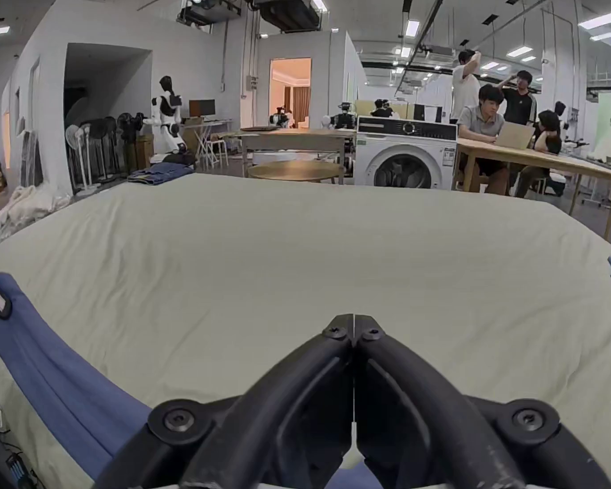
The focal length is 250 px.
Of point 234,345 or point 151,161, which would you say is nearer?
point 234,345

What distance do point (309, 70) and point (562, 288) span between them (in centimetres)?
716.7

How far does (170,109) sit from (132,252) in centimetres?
368.6

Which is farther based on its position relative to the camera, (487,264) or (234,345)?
(487,264)

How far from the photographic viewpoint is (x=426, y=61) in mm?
6125

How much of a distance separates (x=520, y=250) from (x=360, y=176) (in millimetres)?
1077

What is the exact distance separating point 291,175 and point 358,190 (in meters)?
0.91

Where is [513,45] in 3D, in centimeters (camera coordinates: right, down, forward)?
(595.8, -578.1, 393.5)

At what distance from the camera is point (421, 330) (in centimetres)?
30.5

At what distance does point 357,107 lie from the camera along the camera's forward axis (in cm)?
656.3

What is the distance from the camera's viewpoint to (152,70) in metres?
3.55

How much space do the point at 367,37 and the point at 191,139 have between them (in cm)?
684.2

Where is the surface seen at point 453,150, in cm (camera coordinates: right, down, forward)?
(82.3, -51.9, 117.8)

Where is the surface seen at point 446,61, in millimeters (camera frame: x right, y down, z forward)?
(4521, -6062, 5954)

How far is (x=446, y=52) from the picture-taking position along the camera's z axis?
5.67 metres

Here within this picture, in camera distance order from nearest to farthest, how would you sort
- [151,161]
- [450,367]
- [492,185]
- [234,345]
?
[450,367] < [234,345] < [492,185] < [151,161]

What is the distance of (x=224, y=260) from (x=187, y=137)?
15.468 ft

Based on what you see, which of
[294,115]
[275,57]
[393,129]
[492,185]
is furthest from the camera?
[294,115]

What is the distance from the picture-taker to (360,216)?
67.1 cm

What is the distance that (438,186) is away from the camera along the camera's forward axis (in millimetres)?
1319

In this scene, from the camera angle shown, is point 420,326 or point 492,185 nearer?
point 420,326

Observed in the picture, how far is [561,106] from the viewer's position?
201.4cm

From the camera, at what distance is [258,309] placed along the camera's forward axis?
1.191 feet
